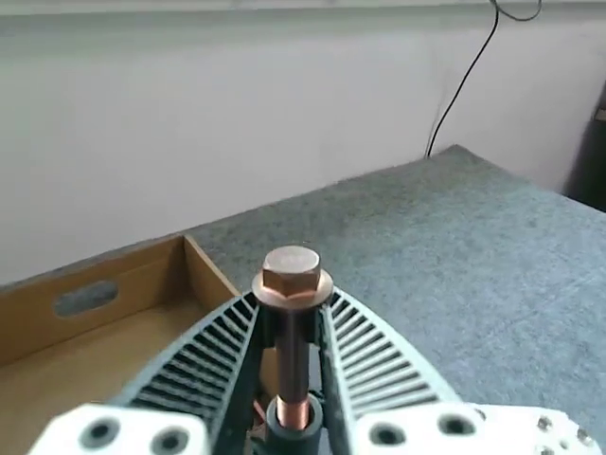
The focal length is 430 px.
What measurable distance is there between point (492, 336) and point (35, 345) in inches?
15.11

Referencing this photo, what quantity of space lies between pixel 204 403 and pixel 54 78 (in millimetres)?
360

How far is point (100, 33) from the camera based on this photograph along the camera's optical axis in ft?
1.16

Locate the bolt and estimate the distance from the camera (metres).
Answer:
(291, 272), 0.097 metres

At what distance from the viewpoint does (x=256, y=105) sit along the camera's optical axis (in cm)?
47.6

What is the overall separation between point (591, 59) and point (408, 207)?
63.6 centimetres

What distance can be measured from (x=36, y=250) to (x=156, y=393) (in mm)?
398

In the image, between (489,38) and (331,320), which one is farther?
(489,38)

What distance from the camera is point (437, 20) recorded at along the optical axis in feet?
1.90

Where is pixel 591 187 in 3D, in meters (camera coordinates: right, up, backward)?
(0.814, 0.113, -1.209)

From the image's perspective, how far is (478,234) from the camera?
0.52m

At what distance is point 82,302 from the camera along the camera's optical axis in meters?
0.39

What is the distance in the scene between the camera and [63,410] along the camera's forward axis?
1.006 feet

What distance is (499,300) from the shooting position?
0.42 meters

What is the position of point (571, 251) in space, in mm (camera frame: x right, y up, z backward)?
(309, -28, -493)

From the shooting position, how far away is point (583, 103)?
0.96m

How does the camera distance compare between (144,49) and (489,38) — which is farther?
(489,38)

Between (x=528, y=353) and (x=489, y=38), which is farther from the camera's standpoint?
(x=489, y=38)
